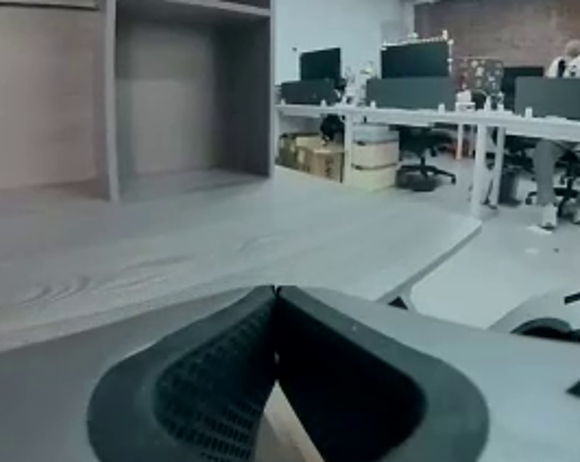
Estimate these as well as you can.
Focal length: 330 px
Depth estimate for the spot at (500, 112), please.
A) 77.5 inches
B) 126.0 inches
A) 77.5 inches

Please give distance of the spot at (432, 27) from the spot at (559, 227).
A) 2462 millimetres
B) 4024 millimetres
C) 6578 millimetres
B) 4024 millimetres

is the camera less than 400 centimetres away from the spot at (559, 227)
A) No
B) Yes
B) Yes

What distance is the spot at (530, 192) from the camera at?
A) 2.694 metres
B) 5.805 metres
A) 2.694 metres

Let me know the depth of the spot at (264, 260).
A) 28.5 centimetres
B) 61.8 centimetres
A) 28.5 centimetres

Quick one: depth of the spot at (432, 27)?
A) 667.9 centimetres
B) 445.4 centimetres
B) 445.4 centimetres

